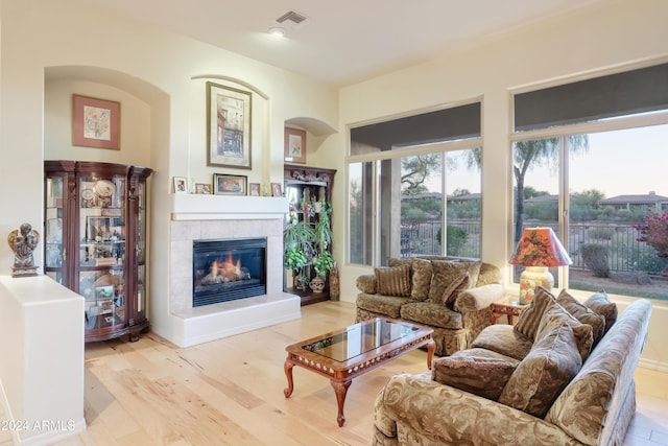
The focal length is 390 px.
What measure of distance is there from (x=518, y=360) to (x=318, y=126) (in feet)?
15.5

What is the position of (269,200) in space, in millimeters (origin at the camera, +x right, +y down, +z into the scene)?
(-870, -311, 5223)

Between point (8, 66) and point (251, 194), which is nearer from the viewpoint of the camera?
point (8, 66)

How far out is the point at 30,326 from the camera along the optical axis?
233 centimetres

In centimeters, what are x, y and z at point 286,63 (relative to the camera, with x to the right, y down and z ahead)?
(-65, -218, 525)

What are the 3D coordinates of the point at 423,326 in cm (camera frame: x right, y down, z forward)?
(87, 101, 376)

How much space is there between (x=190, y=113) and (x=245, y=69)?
1.01 metres

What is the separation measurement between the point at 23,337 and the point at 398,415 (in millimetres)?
2247

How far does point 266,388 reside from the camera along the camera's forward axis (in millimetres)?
3146

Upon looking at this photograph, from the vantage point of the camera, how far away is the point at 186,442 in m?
2.39

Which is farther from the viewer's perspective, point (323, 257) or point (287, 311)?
point (323, 257)

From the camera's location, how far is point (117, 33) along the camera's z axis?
3984mm

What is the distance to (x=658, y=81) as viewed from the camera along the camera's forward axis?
3586 millimetres

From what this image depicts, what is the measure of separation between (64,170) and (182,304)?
72.8 inches

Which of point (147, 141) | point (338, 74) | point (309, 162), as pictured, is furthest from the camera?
point (309, 162)

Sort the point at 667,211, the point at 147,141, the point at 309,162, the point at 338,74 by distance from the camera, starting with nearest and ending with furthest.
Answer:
the point at 667,211
the point at 147,141
the point at 338,74
the point at 309,162

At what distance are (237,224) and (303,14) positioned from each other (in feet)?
8.48

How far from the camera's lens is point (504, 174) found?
14.7ft

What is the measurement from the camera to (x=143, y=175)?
439 centimetres

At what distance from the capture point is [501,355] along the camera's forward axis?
2.66 meters

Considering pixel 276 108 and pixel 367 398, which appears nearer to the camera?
pixel 367 398

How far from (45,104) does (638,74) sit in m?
5.96

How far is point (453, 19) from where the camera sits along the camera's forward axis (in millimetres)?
4020
